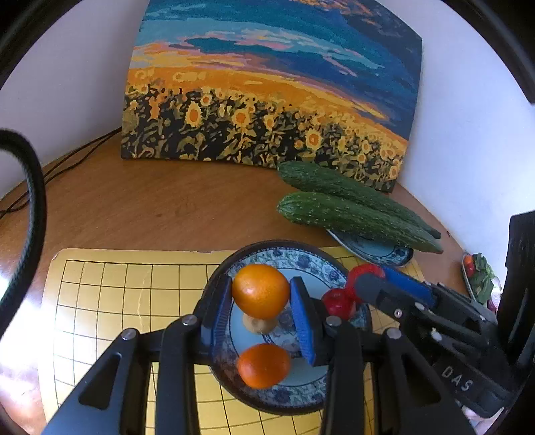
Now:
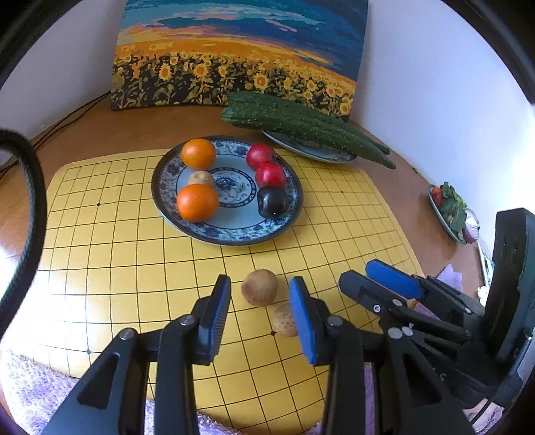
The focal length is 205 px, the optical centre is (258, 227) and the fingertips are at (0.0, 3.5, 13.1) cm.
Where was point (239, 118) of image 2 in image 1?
[304, 216]
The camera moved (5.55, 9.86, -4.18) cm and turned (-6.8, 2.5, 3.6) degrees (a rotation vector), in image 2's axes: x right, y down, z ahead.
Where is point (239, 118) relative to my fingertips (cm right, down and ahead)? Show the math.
Match in image 1: (304, 216)
Lens distortion: too large to triangulate
Estimated depth ≈ 22.2 cm
Right of the camera ≈ -2.3 cm
Down from the camera ≈ -13.3 cm
From the fingertips = (right, down, depth) - fingertips = (-2.3, -13.3, 22.2) - (0.0, 3.5, 13.1) = (-2.3, -16.8, 9.1) cm
If I closed now, would that point be between the fingertips? no
